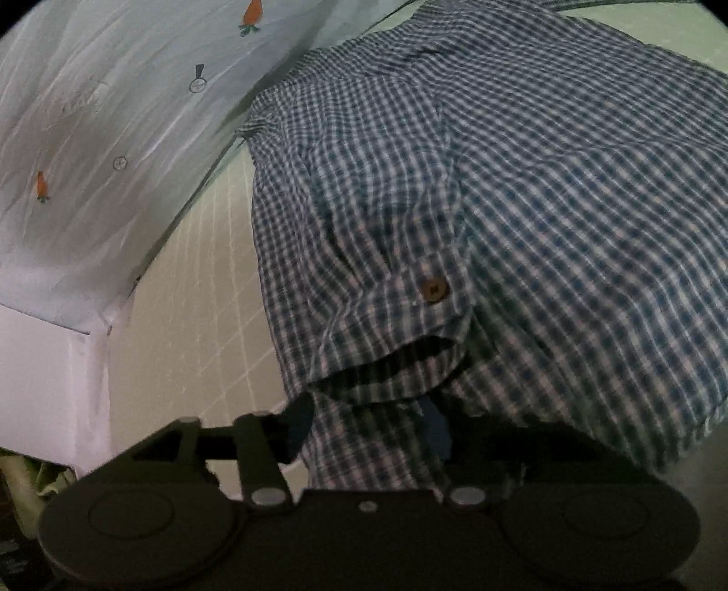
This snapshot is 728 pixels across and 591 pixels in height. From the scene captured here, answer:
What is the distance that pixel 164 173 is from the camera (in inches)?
19.37

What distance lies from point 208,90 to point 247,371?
1.479 feet

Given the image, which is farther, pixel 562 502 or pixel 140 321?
pixel 140 321

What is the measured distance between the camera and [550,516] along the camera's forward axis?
0.045 meters

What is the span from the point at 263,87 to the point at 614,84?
514 millimetres

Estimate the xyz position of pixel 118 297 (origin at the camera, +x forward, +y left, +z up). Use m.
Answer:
(0.666, 0.626, 0.044)

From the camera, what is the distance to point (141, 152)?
1.418ft

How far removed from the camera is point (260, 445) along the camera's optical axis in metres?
0.075

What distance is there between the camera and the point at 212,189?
561 mm

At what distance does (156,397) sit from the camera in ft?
1.395

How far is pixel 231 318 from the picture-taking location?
36.0 cm

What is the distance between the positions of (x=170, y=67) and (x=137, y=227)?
0.332 m

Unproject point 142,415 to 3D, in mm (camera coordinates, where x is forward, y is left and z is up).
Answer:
(441, 373, -162)

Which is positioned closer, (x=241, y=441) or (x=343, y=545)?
(x=343, y=545)

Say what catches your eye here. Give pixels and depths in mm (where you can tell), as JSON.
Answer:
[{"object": "brown button", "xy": [434, 288]}, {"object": "pale sheet", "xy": [113, 136], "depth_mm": 377}]

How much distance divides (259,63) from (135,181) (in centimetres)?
30.2

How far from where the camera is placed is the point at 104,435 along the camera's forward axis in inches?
20.43

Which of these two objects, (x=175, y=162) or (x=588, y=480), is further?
(x=175, y=162)
